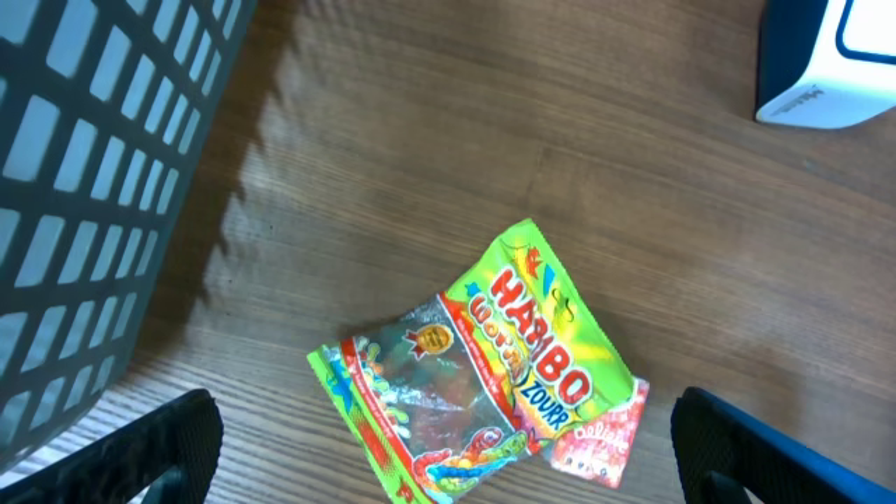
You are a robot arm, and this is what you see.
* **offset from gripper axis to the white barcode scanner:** 26 cm to the right, 4 cm up
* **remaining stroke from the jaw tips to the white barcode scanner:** 25 cm
